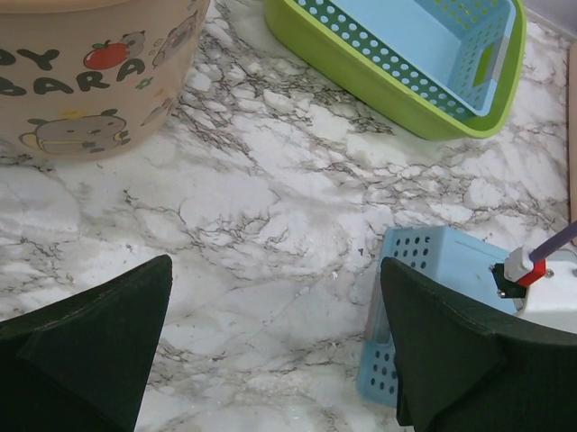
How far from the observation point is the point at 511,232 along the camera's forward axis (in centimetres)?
53.0

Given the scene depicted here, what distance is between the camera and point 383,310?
401 mm

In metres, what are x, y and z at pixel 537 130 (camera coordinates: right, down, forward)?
(0.420, -0.154, 0.595)

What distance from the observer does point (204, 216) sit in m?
0.364

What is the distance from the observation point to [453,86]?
504 mm

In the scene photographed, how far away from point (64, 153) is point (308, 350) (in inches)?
11.70

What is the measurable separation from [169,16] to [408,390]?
0.200 m

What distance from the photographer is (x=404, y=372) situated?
0.392ft

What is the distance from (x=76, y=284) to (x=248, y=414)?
20.4cm

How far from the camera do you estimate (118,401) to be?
0.103 metres

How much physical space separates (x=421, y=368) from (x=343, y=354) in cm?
31.1

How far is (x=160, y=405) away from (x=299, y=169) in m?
0.279

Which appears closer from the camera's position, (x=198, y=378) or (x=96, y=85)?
(x=96, y=85)

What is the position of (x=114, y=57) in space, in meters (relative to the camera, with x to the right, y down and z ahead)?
(-0.091, -0.084, 0.179)

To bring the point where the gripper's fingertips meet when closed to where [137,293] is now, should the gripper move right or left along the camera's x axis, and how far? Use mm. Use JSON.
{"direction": "left", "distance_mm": 44}

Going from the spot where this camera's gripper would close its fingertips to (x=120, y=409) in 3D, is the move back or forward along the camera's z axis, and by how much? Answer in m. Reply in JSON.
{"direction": "back", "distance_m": 0.045}

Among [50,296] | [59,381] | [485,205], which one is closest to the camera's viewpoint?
[59,381]

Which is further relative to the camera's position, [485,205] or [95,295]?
[485,205]

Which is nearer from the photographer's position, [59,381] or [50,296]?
[59,381]

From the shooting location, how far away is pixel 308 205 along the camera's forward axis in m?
0.410

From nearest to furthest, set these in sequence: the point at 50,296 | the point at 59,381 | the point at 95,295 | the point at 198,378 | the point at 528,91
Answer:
the point at 59,381 < the point at 95,295 < the point at 50,296 < the point at 198,378 < the point at 528,91

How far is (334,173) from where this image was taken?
0.430m

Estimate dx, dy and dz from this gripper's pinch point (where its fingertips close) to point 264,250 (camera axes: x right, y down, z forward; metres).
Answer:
(-0.022, 0.014, 0.233)

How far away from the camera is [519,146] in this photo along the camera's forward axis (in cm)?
57.1

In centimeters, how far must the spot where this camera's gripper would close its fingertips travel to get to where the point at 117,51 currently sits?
13.4

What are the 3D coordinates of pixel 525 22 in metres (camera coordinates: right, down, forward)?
(0.330, -0.280, 0.493)

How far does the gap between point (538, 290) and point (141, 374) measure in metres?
0.227
